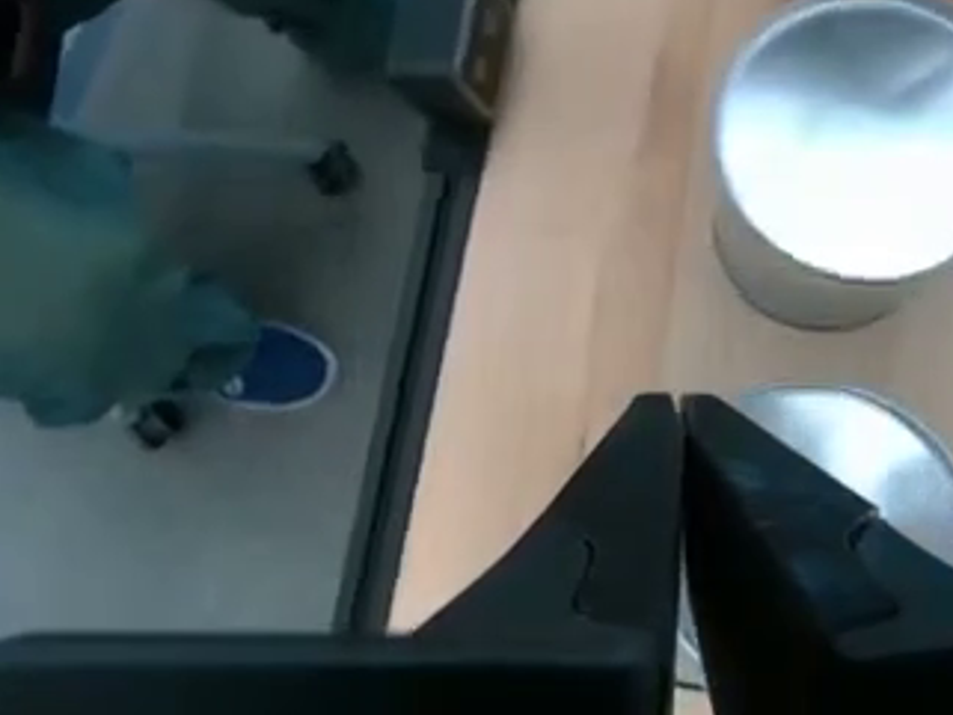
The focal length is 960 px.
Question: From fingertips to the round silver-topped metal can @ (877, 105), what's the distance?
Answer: 5.0 inches in a straight line.

